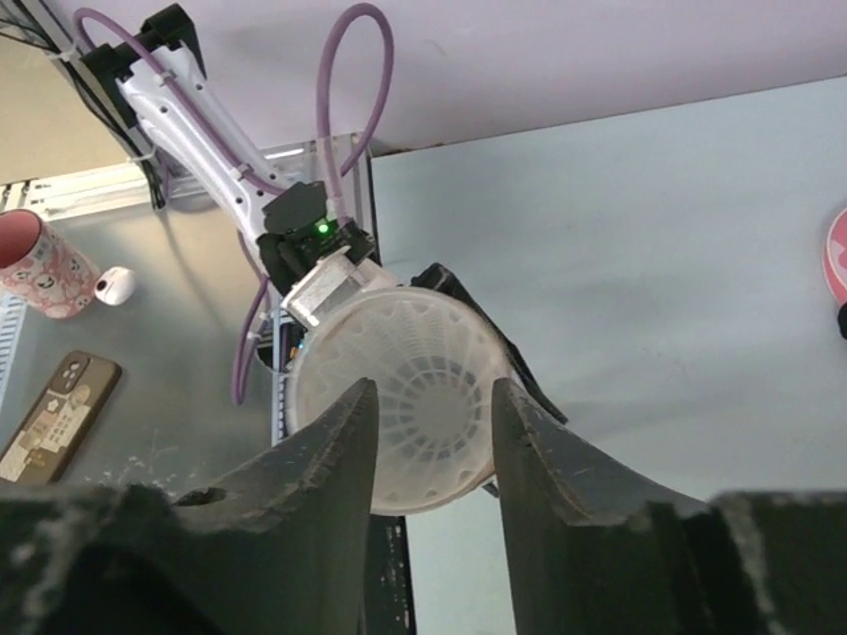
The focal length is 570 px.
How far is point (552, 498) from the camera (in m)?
0.072
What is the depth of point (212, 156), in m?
0.464
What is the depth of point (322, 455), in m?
0.091
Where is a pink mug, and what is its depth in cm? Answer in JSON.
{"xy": [15, 252], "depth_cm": 63.3}
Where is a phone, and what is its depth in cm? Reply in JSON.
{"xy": [35, 459], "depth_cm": 62.5}
